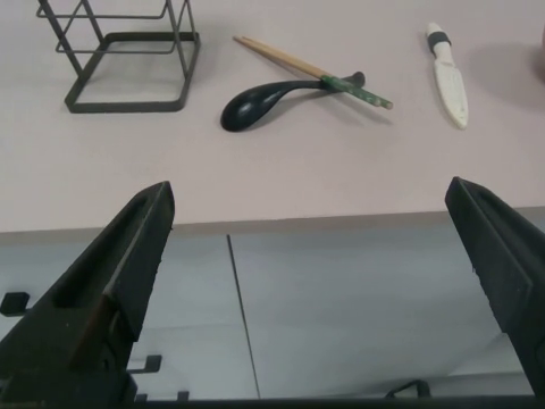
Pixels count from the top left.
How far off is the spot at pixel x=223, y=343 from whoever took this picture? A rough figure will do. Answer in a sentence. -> From where the picture was taken, the spot at pixel x=223, y=343 is about 51 centimetres away.
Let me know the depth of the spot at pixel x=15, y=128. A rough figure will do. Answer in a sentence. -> In this image, the depth of the spot at pixel x=15, y=128 is roughly 34 centimetres.
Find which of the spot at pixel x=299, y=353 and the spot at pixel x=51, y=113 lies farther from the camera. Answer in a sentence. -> Of the spot at pixel x=299, y=353 and the spot at pixel x=51, y=113, the one farther from the camera is the spot at pixel x=299, y=353.
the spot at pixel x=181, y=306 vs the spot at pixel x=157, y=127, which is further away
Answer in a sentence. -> Out of the spot at pixel x=181, y=306 and the spot at pixel x=157, y=127, the one further from the camera is the spot at pixel x=181, y=306.
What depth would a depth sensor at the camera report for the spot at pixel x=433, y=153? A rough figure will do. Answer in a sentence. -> The camera is separated from the spot at pixel x=433, y=153 by 32 centimetres.
